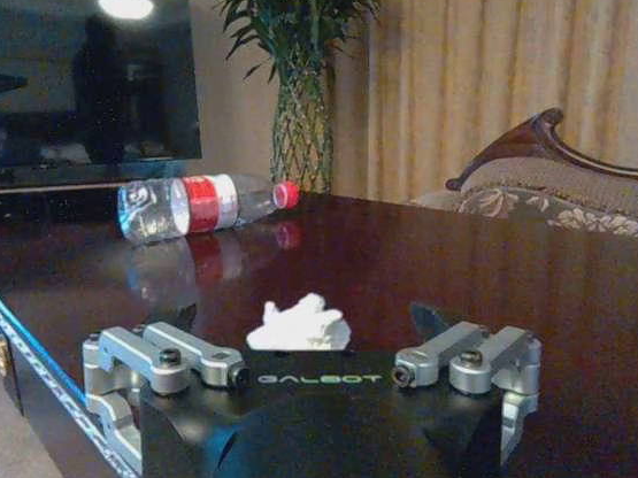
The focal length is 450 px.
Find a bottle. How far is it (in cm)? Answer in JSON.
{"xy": [161, 209], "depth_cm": 46.7}
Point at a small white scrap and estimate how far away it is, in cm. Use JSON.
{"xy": [306, 325], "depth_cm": 20.8}
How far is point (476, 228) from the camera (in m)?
0.458
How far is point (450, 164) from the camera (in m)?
2.331
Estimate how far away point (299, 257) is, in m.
0.405
